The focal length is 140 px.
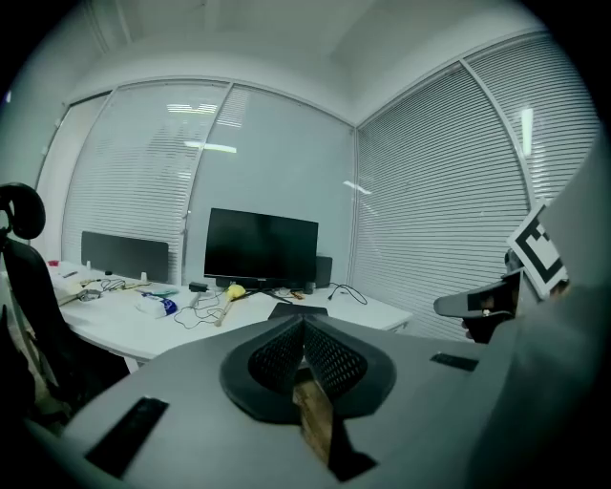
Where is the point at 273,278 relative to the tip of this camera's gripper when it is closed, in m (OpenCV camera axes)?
(-0.173, 0.123, 0.632)

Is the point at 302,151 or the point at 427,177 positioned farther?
the point at 302,151

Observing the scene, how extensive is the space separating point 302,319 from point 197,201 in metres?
0.964

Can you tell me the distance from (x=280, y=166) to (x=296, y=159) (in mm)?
153

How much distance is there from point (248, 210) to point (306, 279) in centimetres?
56.2

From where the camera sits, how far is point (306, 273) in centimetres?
81.2

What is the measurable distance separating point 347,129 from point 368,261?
1.368 metres

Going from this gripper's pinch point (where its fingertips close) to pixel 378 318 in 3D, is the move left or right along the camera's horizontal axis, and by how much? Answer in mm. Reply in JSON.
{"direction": "right", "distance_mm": 351}

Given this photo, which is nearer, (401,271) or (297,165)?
(401,271)

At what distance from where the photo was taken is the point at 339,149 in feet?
3.907

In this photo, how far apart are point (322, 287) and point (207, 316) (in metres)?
0.770

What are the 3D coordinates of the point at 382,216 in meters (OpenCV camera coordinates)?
(0.585, -0.218, 0.998)

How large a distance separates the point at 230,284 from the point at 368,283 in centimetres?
97.0

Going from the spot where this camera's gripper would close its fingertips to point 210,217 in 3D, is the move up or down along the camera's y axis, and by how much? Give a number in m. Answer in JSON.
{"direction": "up", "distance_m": 0.193}

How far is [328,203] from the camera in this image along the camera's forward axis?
1128mm

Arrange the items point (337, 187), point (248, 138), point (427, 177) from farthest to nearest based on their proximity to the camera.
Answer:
point (337, 187)
point (248, 138)
point (427, 177)

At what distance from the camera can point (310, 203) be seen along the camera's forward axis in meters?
1.060

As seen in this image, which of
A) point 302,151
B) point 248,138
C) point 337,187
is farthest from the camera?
point 337,187

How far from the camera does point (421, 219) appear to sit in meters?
0.726

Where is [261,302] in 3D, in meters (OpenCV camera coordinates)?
(-0.217, 0.285, 0.672)

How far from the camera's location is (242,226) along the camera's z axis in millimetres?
697

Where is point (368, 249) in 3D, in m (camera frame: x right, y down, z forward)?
(0.507, 0.037, 1.097)

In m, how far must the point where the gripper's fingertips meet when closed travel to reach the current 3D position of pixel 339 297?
0.870

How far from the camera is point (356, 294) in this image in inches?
38.89

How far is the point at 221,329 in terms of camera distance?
1.285ft

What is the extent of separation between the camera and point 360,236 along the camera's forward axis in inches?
46.74
